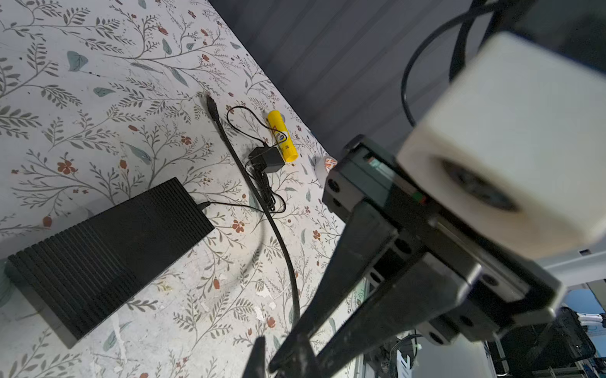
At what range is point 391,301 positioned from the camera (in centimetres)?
10.3

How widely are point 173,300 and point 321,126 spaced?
0.535 metres

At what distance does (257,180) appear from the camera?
0.397 metres

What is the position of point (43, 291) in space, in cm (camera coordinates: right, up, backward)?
(-16.5, -6.1, -14.8)

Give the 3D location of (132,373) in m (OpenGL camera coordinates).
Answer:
(-0.130, -0.132, -0.181)

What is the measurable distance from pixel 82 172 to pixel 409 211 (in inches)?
10.66

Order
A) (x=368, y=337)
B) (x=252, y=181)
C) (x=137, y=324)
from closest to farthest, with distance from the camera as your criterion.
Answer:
(x=368, y=337), (x=137, y=324), (x=252, y=181)

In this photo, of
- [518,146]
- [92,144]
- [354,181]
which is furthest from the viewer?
[92,144]

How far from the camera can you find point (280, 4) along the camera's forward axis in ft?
1.908

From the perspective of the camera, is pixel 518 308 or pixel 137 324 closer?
pixel 518 308

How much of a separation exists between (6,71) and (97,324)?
0.756 feet

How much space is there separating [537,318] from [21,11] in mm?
460

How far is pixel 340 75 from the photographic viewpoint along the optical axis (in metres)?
0.612

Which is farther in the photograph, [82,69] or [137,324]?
[82,69]

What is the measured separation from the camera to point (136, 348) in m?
0.190

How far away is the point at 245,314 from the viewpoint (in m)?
0.277

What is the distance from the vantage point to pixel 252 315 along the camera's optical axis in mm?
282

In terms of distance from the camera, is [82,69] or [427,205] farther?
[82,69]

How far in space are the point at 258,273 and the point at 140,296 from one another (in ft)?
0.450

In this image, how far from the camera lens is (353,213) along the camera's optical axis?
117 mm

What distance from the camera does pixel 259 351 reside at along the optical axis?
8.2cm

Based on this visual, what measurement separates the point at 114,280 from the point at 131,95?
220 mm

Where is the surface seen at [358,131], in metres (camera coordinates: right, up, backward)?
(0.131, 0.129, -0.658)
